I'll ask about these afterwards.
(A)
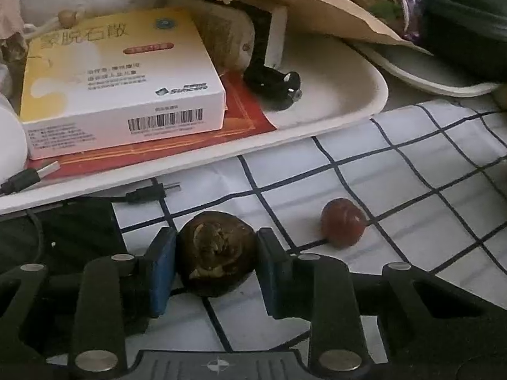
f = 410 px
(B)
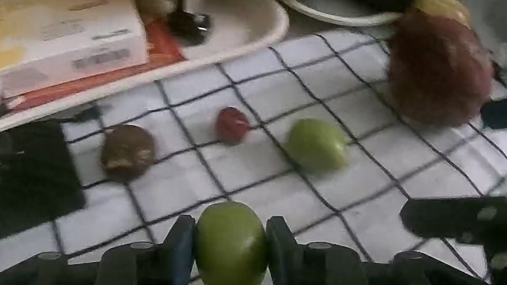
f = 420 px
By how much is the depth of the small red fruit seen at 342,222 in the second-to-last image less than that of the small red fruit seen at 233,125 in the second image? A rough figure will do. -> 7 centimetres
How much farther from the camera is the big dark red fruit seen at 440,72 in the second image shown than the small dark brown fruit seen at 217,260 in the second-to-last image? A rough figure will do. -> 9 centimetres
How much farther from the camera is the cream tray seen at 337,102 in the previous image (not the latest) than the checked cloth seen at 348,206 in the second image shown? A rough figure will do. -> 4 centimetres
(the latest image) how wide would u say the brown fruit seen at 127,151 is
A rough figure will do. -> 3 centimetres
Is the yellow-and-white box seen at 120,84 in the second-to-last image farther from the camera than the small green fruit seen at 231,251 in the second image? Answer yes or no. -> yes
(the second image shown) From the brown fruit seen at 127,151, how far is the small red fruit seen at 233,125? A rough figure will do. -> 6 centimetres
